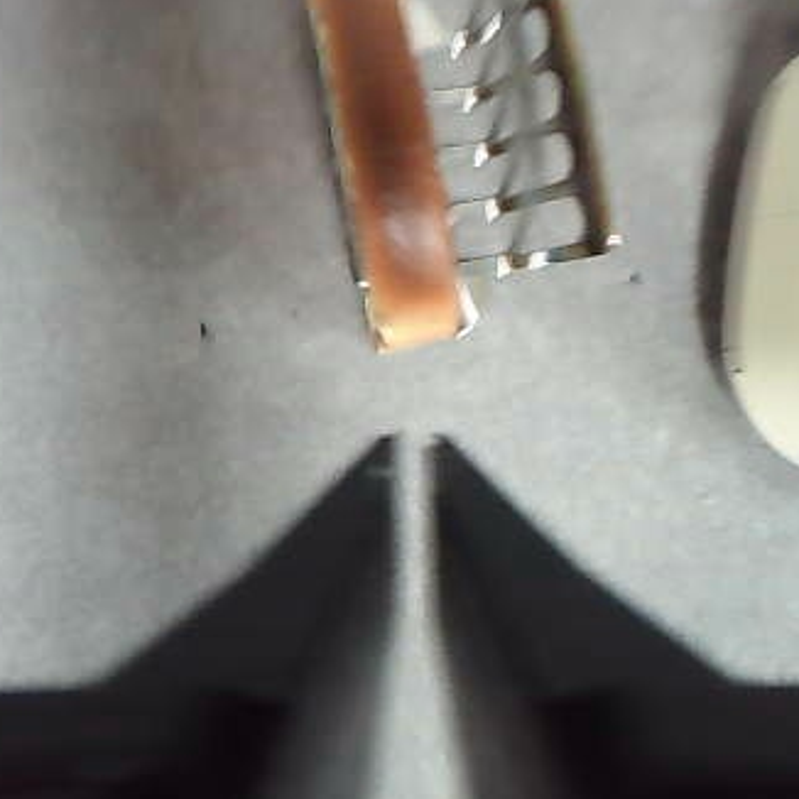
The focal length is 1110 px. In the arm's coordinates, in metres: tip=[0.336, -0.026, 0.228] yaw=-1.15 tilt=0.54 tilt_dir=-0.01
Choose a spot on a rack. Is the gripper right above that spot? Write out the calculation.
Rack: at (530, 133)
Going straight down, the gripper lands at: (246, 422)
Error right in the image ≈ 0.094 m
Error up in the image ≈ 0.096 m
Image right, in the arm's axes = (cos(yaw), sin(yaw)) = (cos(-1.15), sin(-1.15)) = (0.408, -0.913)
Image up, in the arm's axes = (-sin(yaw), cos(yaw)) = (0.913, 0.408)
Move = error right * image right + error up * image up = 0.094 * (0.408, -0.913) + 0.096 * (0.913, 0.408) = (0.126, -0.047) m
New position = tip + move = (0.336, -0.026) + (0.126, -0.047) = (0.462, -0.073) m
Length of the move = sqrt(0.126^2 + (-0.047)^2) = 0.134 m
Lined up (within 0.02 m)? 0.134 >= 0.02, so no
